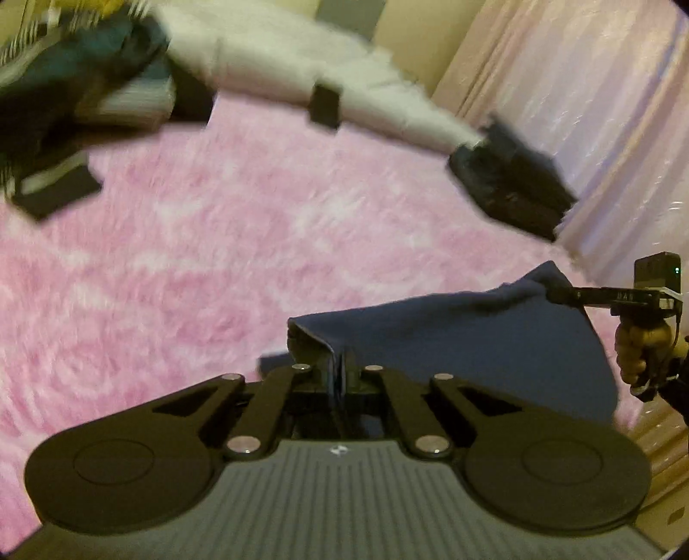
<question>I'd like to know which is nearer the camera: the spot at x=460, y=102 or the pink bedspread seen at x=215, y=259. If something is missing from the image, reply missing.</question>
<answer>the pink bedspread seen at x=215, y=259</answer>
